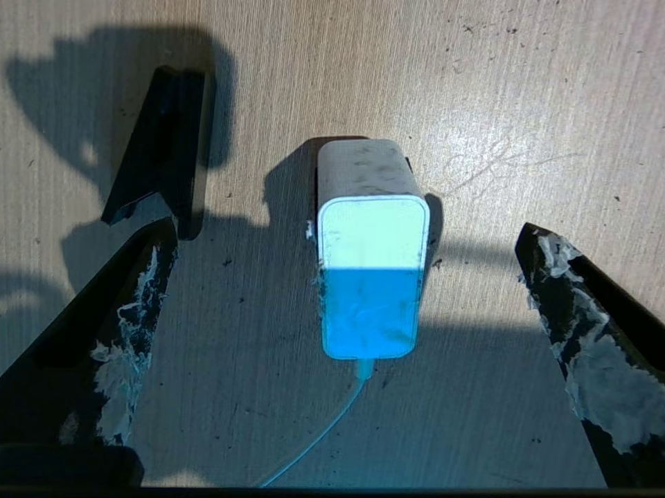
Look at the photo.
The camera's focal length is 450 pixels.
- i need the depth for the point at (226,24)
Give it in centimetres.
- 15.6 cm
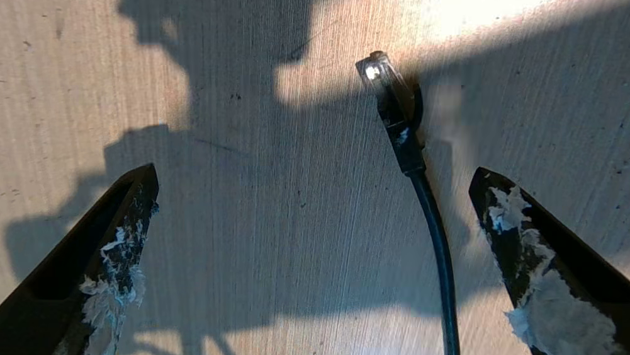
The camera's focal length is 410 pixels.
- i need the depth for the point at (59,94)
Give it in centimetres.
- 16.5 cm
